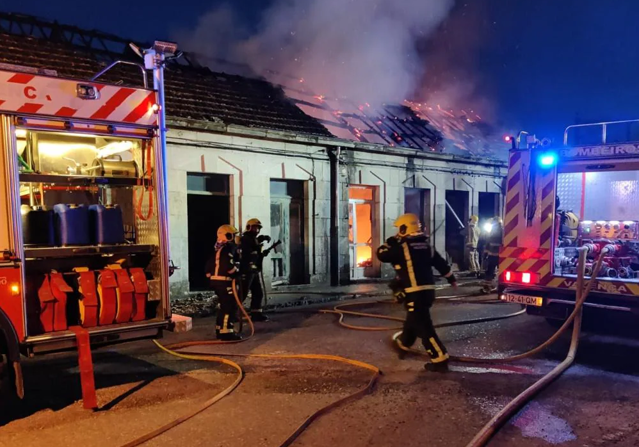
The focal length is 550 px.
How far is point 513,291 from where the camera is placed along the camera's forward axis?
280 inches

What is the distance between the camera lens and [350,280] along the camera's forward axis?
13.2 m

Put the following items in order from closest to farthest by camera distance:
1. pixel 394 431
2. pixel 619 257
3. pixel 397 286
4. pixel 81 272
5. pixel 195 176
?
pixel 394 431, pixel 81 272, pixel 397 286, pixel 619 257, pixel 195 176

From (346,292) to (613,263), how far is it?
5.45m

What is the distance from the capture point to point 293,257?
1255 centimetres

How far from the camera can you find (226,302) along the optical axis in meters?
7.08

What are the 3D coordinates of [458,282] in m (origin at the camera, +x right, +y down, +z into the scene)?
(3.31, 1.40, 13.00)

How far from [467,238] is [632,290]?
29.6 feet

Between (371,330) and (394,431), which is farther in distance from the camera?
(371,330)

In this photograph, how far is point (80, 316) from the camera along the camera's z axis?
15.2 feet

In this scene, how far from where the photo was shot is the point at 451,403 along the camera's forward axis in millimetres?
4567

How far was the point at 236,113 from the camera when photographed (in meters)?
12.0

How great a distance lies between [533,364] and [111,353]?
4746 millimetres

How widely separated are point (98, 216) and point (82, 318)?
0.87m

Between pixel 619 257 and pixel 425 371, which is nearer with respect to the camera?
pixel 425 371

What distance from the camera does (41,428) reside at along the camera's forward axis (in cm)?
425

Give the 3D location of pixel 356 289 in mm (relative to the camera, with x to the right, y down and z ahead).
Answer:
(800, 1431, 11868)

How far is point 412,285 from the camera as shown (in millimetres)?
5501

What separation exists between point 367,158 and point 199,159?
4430 mm

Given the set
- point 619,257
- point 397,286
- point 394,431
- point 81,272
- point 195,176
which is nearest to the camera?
point 394,431

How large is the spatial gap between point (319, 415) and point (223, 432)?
0.73 metres

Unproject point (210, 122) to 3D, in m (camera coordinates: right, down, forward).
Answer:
(-2.05, -1.91, 10.50)

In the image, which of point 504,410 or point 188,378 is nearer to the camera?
point 504,410
